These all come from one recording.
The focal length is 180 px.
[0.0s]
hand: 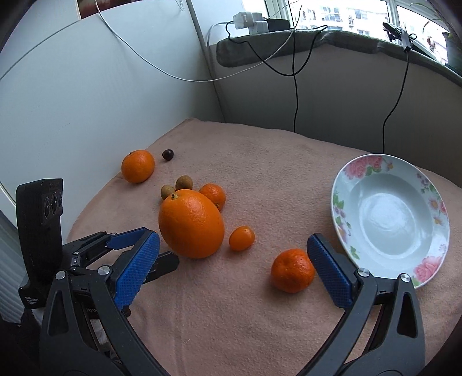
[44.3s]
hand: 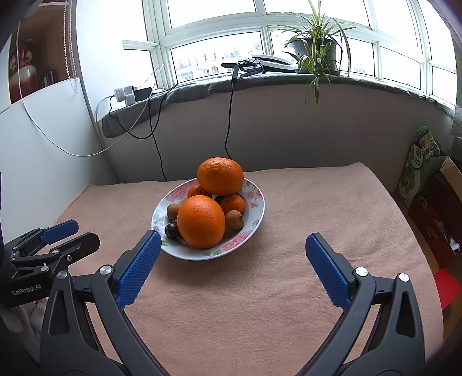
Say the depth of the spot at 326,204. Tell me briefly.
Roughly 10.5 inches.

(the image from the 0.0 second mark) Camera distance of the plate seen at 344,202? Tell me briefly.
About 6.5 inches from the camera.

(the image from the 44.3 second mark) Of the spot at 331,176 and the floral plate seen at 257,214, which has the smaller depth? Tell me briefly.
The floral plate seen at 257,214.

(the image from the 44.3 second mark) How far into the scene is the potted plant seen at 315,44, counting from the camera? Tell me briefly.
Its depth is about 10.0 inches.

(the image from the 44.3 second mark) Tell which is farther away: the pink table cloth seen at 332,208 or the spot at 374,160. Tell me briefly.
The spot at 374,160 is farther.

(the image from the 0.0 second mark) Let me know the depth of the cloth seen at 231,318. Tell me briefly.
5.2 inches from the camera.

